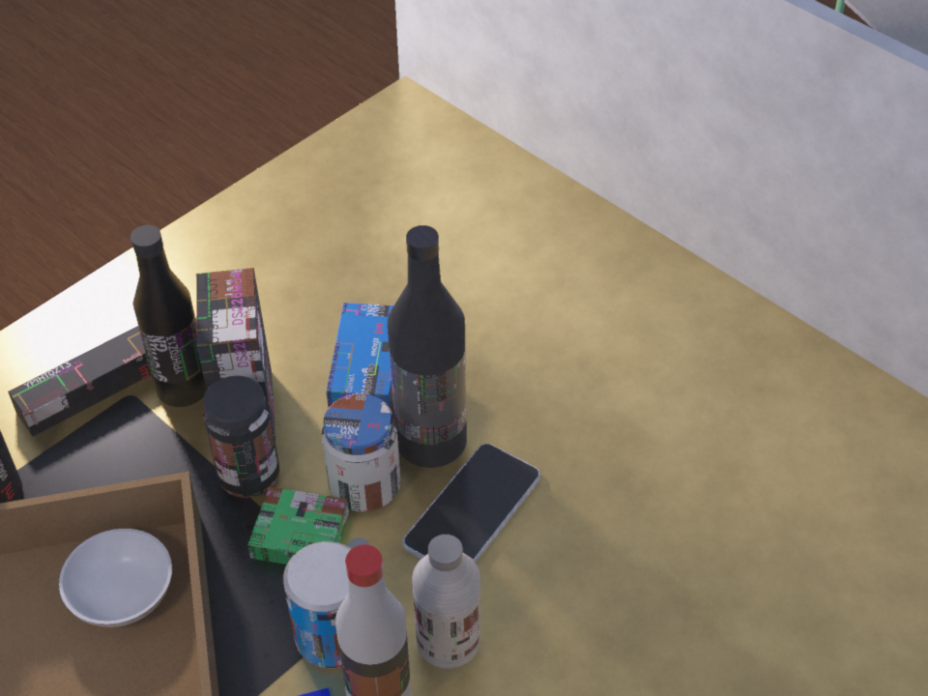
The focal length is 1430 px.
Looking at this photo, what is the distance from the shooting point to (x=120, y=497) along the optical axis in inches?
55.37

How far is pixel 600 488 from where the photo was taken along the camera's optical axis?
1485 mm

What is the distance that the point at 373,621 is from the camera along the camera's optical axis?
1.193 metres

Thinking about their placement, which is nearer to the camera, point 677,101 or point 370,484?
point 370,484

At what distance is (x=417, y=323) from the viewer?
1354mm

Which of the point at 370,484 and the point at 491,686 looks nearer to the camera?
the point at 491,686

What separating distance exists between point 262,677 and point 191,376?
35.2 cm

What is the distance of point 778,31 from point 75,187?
203.6 centimetres

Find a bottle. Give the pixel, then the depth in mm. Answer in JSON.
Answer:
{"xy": [447, 604], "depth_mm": 1267}

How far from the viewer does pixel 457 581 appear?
1263 mm

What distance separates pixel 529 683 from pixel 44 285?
1.865m

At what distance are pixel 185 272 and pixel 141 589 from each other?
442 millimetres

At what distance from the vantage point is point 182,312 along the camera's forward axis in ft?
4.812

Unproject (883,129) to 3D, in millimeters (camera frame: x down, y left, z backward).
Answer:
(-213, -408, -1396)

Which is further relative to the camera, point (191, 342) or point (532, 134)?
point (532, 134)

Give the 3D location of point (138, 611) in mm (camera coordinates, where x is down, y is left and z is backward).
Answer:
(254, 314, -1384)

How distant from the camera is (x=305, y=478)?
1.498 meters

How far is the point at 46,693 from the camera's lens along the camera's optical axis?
1333 mm
